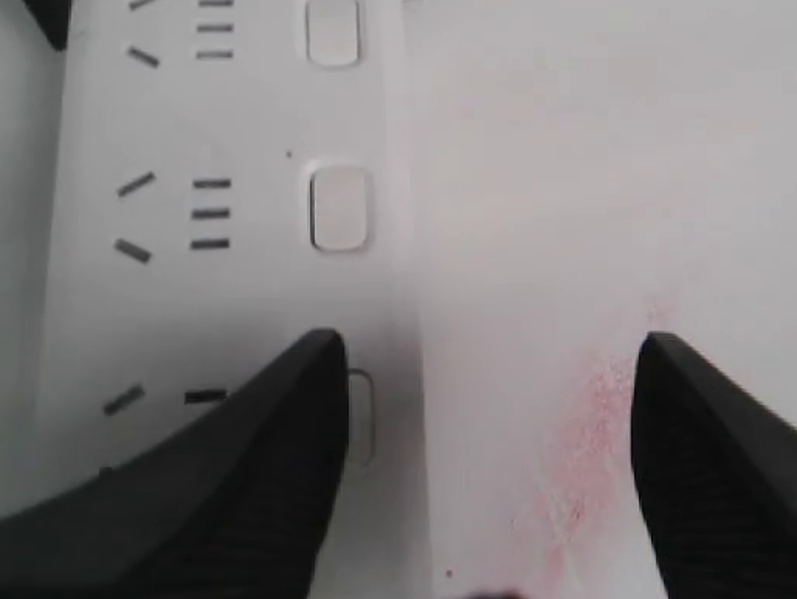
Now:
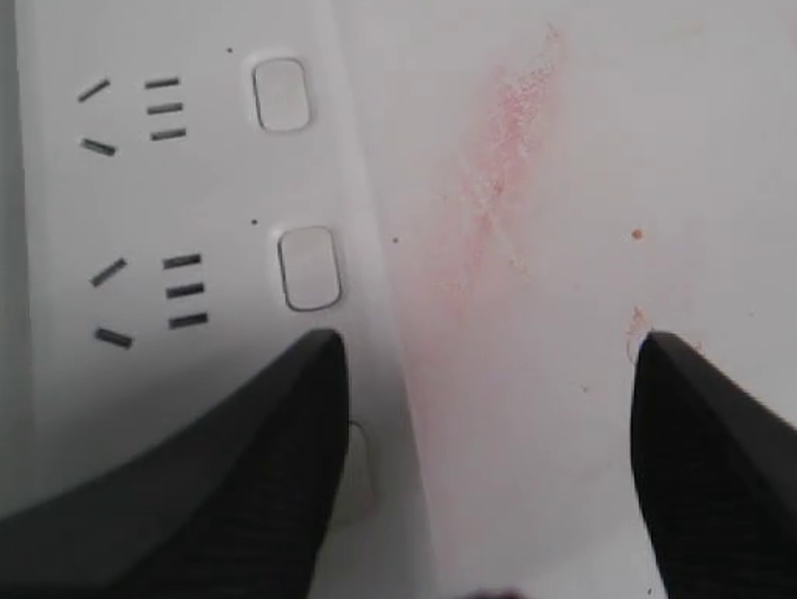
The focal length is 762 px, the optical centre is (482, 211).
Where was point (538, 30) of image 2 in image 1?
[639, 306]
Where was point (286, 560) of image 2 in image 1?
on the gripper
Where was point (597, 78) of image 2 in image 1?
hidden
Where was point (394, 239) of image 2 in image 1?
[448, 573]
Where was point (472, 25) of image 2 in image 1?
[563, 294]
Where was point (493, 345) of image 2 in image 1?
out of view
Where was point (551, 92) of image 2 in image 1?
hidden
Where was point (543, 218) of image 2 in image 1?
[627, 558]
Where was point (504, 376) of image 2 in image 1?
out of view
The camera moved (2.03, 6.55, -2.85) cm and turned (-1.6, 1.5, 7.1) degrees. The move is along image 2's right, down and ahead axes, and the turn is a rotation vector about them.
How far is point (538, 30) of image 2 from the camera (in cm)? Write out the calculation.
In image 1: (639, 306)
Lens distortion: small
Without the rotation = (639, 306) rotated by (1.6, -1.5, -7.1) degrees = (627, 265)
Disparity in y = 265 - 30 = 235 px
Pixels from centre = 265 - 211 = 54 px
Depth = (focal length * move down - pixels from centre * move ahead) / disparity = (762 * 6.55 - 54 * (-2.85)) / 235 = (4991.1 - (-153.9)) / 235 = 5145 / 235 = 21.9 cm
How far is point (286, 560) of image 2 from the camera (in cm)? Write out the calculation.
In image 1: it moves with the camera, so can't triangulate
Depth ≈ 9.0 cm
